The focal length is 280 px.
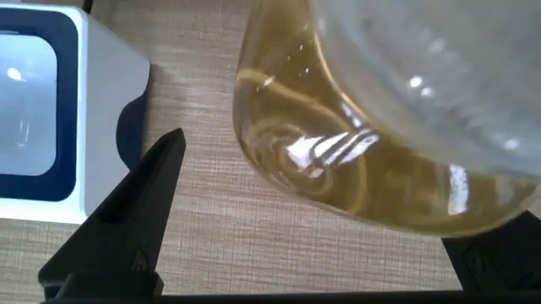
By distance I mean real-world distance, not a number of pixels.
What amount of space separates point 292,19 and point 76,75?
121mm

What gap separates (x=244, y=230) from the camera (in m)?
0.18

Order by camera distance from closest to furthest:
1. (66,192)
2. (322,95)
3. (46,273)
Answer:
(46,273) < (66,192) < (322,95)

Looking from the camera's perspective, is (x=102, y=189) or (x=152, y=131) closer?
(x=102, y=189)

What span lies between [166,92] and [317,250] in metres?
0.14

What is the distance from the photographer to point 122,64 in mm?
145

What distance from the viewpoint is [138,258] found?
7.6 centimetres

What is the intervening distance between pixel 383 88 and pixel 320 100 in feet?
0.14

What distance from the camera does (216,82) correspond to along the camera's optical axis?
0.18m

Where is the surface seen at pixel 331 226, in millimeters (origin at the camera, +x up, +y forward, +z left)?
(-48, 175, -39)

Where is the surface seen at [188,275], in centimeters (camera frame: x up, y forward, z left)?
(-7.9, 17.5, 5.2)

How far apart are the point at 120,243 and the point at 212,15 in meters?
0.17

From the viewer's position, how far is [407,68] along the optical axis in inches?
6.88

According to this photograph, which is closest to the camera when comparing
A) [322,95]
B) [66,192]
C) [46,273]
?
[46,273]

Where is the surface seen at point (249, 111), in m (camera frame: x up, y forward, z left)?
(0.025, 0.171, 0.012)

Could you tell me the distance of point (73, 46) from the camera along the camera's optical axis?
0.12 meters

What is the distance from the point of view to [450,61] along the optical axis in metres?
0.17

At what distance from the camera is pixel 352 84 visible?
17.0 centimetres

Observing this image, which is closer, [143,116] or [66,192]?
[66,192]

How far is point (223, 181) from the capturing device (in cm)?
17.9

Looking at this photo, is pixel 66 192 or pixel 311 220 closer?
pixel 66 192

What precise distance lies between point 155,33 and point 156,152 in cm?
12.5

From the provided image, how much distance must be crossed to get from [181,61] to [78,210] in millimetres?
112
